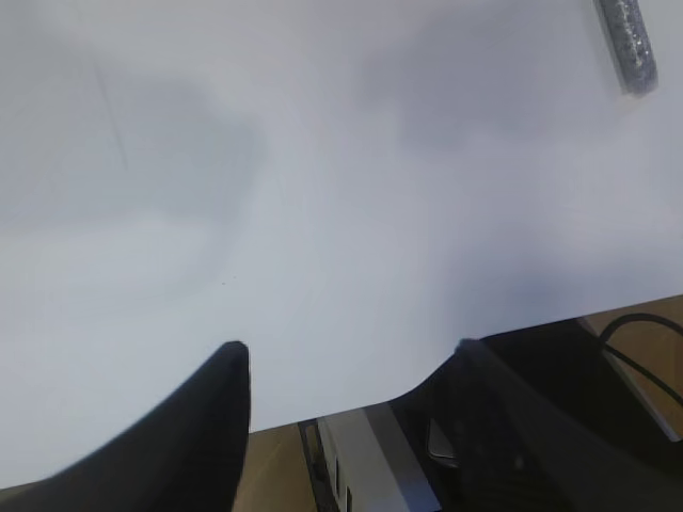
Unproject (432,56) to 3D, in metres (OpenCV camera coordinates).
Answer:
(0.042, -0.083, 0.241)

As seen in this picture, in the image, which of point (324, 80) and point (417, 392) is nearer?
point (324, 80)

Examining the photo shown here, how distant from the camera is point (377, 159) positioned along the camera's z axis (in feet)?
0.811

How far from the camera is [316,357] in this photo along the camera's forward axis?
264 millimetres

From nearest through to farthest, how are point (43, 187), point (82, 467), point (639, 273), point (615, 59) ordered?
1. point (82, 467)
2. point (43, 187)
3. point (615, 59)
4. point (639, 273)

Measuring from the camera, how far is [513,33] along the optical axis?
244mm

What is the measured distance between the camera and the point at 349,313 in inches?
10.31

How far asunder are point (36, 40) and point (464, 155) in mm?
191

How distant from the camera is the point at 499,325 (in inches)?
10.93

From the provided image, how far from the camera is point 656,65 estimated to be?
0.258 meters

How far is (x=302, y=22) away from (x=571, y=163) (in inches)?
5.78

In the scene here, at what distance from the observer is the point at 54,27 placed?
21.4 centimetres

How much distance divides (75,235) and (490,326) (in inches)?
8.10

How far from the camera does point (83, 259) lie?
236mm

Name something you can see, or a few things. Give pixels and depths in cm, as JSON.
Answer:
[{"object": "silver glitter glue stick", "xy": [630, 44], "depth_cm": 24.0}]

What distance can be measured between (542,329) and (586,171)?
8.7 centimetres

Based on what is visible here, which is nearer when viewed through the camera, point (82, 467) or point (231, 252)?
point (82, 467)

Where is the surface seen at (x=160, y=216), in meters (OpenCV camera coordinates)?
(-0.081, -0.010, 0.237)
